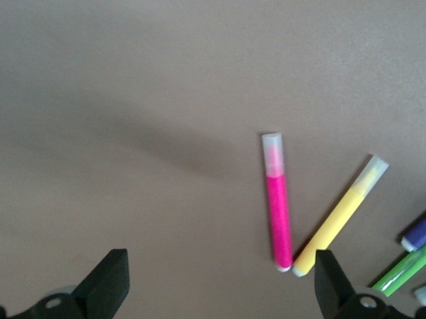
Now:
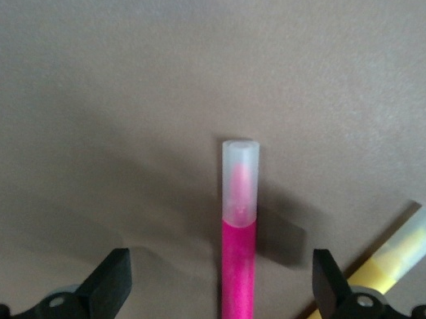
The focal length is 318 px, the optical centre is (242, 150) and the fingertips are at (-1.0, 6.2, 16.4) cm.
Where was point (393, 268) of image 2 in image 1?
[361, 191]
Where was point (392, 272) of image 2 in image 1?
[361, 193]
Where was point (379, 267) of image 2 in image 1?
[354, 192]
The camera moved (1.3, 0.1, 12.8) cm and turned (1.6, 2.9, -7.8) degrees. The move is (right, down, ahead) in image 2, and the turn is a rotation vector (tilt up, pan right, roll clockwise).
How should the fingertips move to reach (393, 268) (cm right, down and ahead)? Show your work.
Same point in image 1: (361, 191)
Lens distortion: small
Corrected for the turn = (361, 191) rotated by (-1.6, -2.9, 7.8) degrees = (336, 214)
Shift in x = 336 - 393 = -57 px
Pixels from centre = 336 - 242 = 94 px
Depth = (focal length × move right - pixels from centre × move ahead) / shift = (318 × 1.3 - 94 × 12.8) / (-57) = (413.4 - 1203.2) / (-57) = -789.8 / (-57) = 13.9 cm
Right of the camera ≈ 6.7 cm
Down from the camera ≈ 5.2 cm
Offset = (right, down, depth) - fingertips = (6.7, 5.2, 13.9) - (-1.0, 6.2, 16.4) = (7.7, -1.0, -2.5) cm
Between the fingers? no
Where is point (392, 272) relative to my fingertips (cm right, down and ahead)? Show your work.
Same point in image 1: (361, 193)
Lens distortion: small
Corrected for the turn = (361, 193) rotated by (-1.6, -2.9, 7.8) degrees = (336, 216)
Shift in x = 336 - 392 = -56 px
Pixels from centre = 336 - 242 = 94 px
Depth = (focal length × move right - pixels from centre × move ahead) / shift = (318 × 1.3 - 94 × 12.8) / (-56) = (413.4 - 1203.2) / (-56) = -789.8 / (-56) = 14.1 cm
Right of the camera ≈ 6.8 cm
Down from the camera ≈ 5.5 cm
Offset = (right, down, depth) - fingertips = (6.8, 5.5, 14.1) - (-1.0, 6.2, 16.4) = (7.8, -0.7, -2.3) cm
Between the fingers? no
